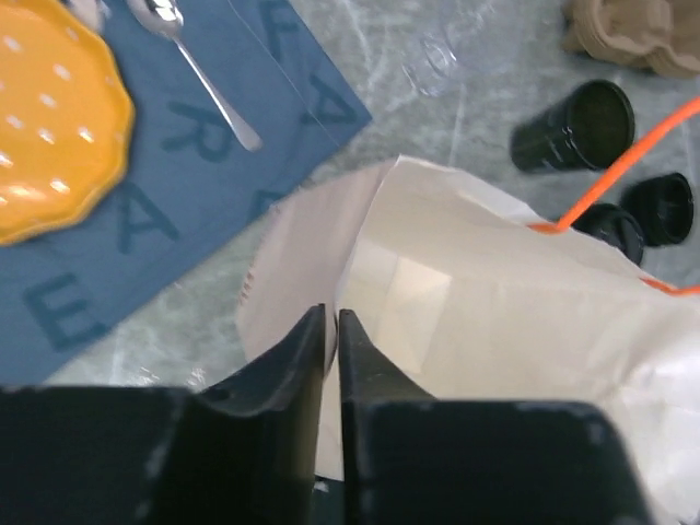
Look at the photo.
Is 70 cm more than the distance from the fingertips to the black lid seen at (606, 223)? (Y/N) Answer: Y.
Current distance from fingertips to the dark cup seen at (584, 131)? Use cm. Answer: 40.5 cm.
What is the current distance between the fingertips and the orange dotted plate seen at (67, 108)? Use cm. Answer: 31.7 cm.
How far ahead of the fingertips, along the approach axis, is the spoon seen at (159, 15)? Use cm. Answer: 29.9 cm.
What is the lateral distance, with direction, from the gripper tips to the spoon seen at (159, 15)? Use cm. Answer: Left by 15.5 cm.
